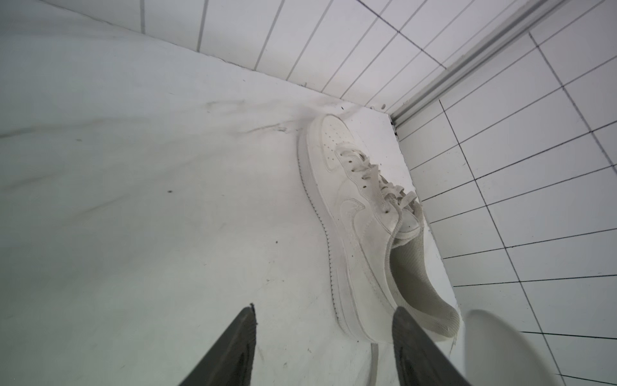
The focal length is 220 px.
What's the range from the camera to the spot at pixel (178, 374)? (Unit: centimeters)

15.7 centimetres

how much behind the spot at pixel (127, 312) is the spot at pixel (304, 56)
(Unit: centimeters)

19.5 centimetres

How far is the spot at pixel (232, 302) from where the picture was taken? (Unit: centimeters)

19.3 centimetres

